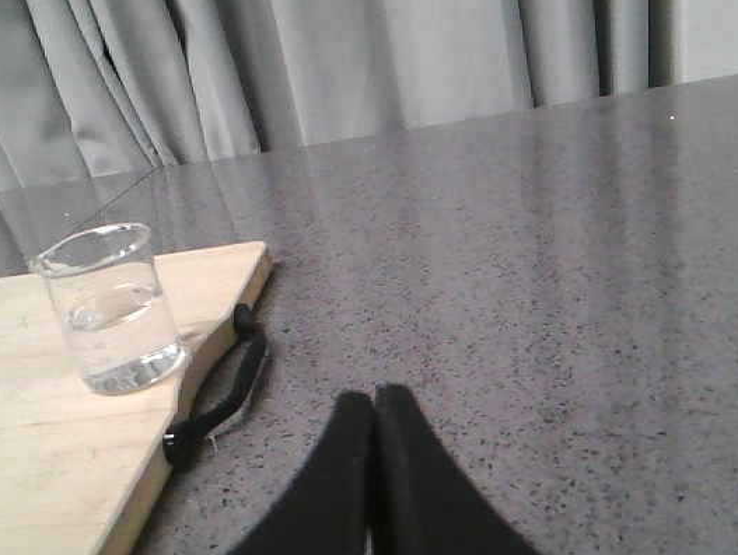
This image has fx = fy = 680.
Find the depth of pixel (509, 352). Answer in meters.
0.30
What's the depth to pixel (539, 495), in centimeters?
22
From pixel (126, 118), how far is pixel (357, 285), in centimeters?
46
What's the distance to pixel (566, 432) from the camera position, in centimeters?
25
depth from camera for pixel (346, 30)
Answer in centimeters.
69
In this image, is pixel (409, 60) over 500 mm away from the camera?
Yes.
